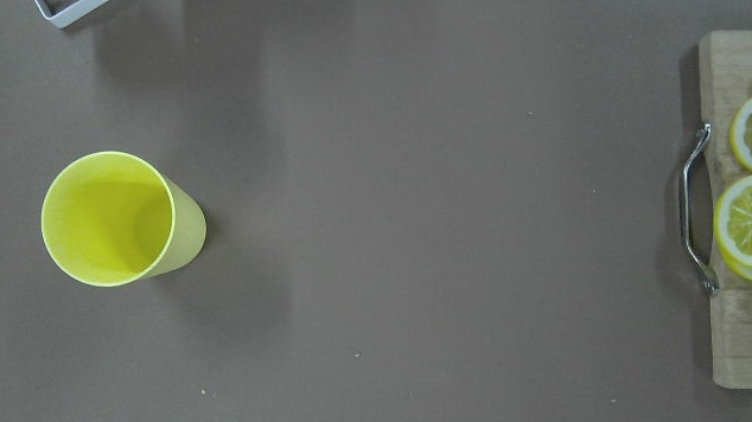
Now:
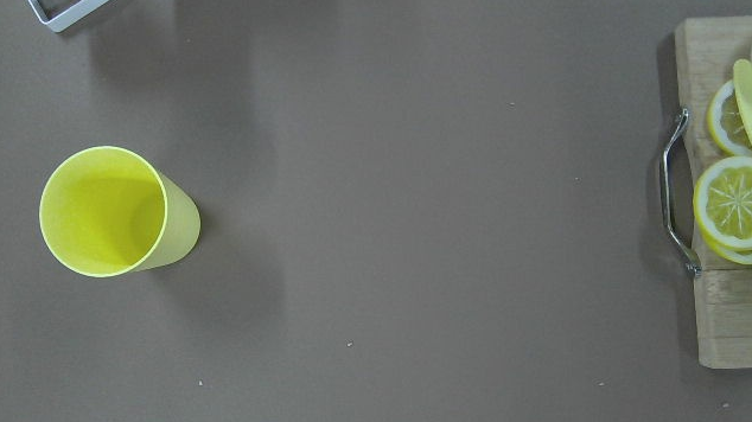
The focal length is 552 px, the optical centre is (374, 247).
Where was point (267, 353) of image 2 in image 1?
[272, 364]
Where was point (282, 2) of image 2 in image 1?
[294, 3]
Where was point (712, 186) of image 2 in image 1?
[734, 205]
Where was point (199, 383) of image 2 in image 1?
[203, 393]
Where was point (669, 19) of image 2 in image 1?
[694, 30]
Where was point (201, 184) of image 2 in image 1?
[207, 188]
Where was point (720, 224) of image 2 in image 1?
[741, 243]
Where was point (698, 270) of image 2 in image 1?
[715, 288]
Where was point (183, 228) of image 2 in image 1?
[189, 234]
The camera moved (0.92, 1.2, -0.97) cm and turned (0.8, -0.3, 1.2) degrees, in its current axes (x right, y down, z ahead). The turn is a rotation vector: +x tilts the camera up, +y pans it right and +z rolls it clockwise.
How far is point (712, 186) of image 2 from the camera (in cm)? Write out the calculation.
In image 1: (734, 205)
Lens distortion: small
With the camera's turn undone = (734, 205) rotated by (-0.8, 0.3, -1.2) degrees = (737, 205)
Shift in x = 737 - 712 = 25 px
Pixels from centre = 737 - 374 = 363 px
Depth = (focal length * move right - pixels from centre * move ahead) / shift = (552 * 0.92 - 363 * (-0.97)) / 25 = (507.84 - (-352.11)) / 25 = 859.95 / 25 = 34.4 cm
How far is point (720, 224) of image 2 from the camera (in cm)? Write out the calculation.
In image 1: (741, 243)
Lens distortion: small
With the camera's turn undone = (741, 243) rotated by (-0.8, 0.3, -1.2) degrees = (745, 243)
Shift in x = 745 - 720 = 25 px
Pixels from centre = 745 - 374 = 371 px
Depth = (focal length * move right - pixels from centre * move ahead) / shift = (552 * 0.92 - 371 * (-0.97)) / 25 = (507.84 - (-359.87)) / 25 = 867.71 / 25 = 34.7 cm
